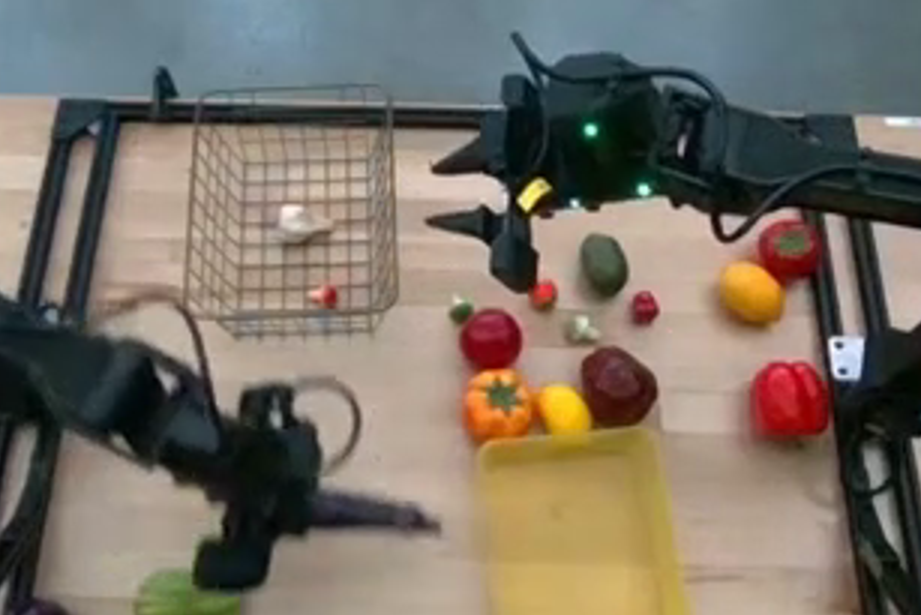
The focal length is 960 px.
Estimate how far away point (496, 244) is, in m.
0.751
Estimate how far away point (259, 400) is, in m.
0.861
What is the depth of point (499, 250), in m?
0.747
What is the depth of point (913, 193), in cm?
66.1
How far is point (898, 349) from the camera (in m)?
0.906
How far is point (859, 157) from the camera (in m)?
0.679
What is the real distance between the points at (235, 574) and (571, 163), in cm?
42.1
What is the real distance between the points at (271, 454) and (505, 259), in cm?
23.1
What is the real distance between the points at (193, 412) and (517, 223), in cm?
29.5
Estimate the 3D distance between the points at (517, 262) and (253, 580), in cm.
33.1
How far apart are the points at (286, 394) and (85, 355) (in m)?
0.208
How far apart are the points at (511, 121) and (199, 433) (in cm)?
32.6
